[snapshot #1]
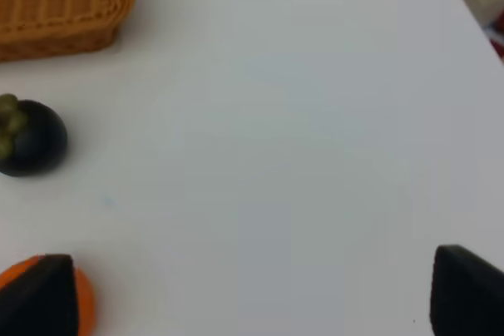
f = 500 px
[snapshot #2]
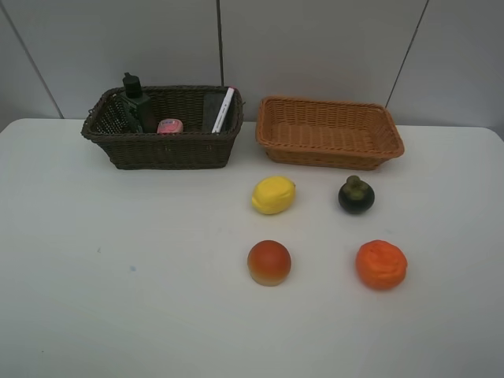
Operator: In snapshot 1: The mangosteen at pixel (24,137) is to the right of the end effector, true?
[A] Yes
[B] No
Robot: B
